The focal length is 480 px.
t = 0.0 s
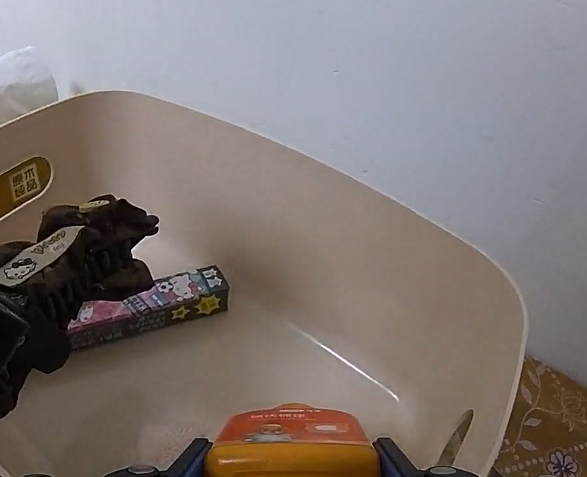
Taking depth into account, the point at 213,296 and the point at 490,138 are 7.9 in apart.
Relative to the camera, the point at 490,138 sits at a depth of 11.6 in.
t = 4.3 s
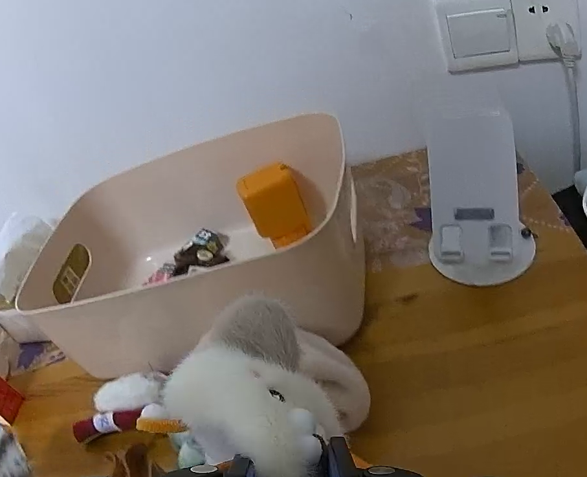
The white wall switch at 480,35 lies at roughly 18.8 in from the camera.
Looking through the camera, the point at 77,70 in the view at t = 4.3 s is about 20.1 in away.
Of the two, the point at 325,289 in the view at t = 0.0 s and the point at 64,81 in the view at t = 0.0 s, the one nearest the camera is the point at 325,289 in the view at t = 0.0 s.
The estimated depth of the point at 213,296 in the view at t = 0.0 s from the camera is 11.9 in.
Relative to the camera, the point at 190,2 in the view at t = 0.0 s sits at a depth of 13.4 in.
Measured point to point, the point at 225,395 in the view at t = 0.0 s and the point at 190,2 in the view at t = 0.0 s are 11.1 in apart.
